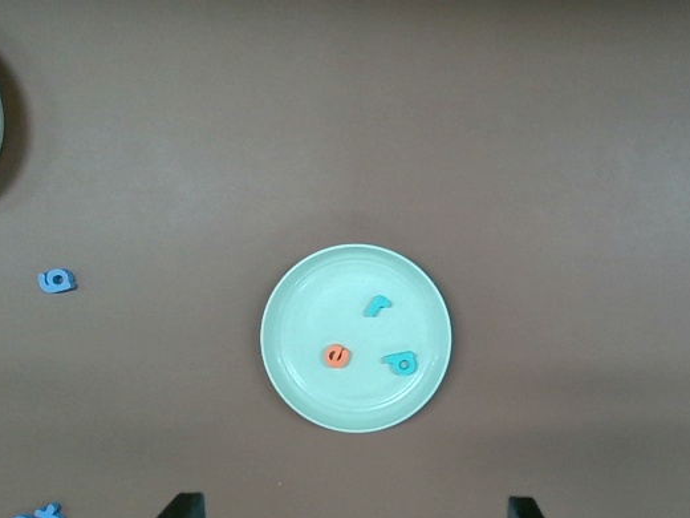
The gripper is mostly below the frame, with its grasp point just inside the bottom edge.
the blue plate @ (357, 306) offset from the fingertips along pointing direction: 39.4 cm.
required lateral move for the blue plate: Left.
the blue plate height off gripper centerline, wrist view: Up 3.0 cm.
